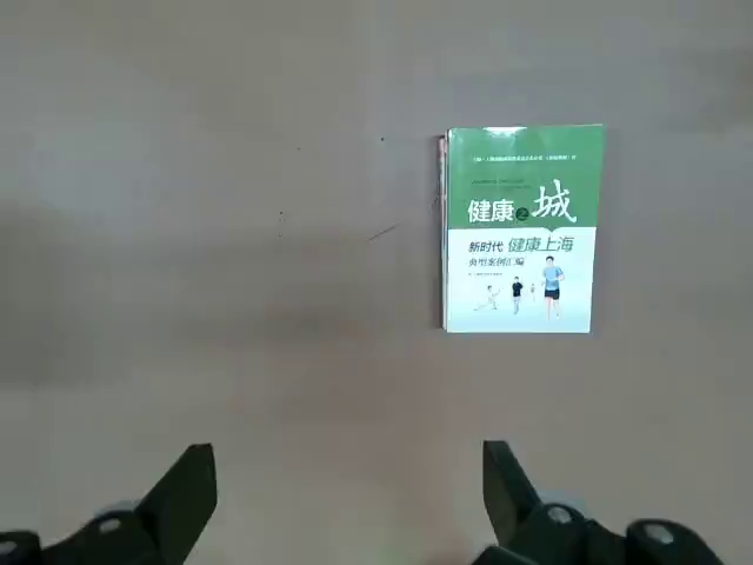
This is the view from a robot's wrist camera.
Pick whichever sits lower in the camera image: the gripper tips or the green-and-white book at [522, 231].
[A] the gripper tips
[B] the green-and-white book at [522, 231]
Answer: A
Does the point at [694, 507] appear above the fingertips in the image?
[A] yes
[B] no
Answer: B
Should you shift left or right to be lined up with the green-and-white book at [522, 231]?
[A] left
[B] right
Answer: B
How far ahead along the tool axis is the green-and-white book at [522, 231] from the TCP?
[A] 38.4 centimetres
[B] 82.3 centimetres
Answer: A
